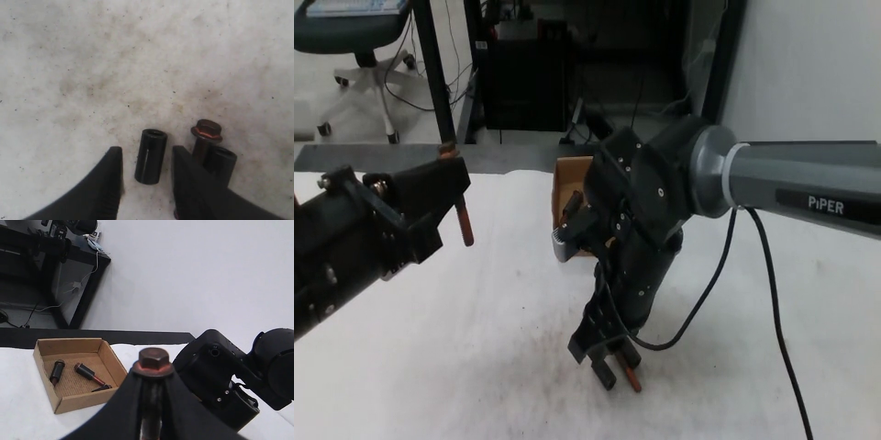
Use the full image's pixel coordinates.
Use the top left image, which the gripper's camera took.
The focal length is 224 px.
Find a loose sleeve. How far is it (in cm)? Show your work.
Location: (151, 156)
Endpoints: (145, 184), (156, 129)
Size in the image = √((156 − 145)² + (184 − 129)²) = 56 px
Real size ≈ 3.6 cm
Distance from the camera = focal length × real size ÷ size in the image = 224 × 3.6 ÷ 56 = 14.4 cm
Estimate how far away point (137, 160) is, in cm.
16.4
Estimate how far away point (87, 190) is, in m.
0.07
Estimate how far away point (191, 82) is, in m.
0.15
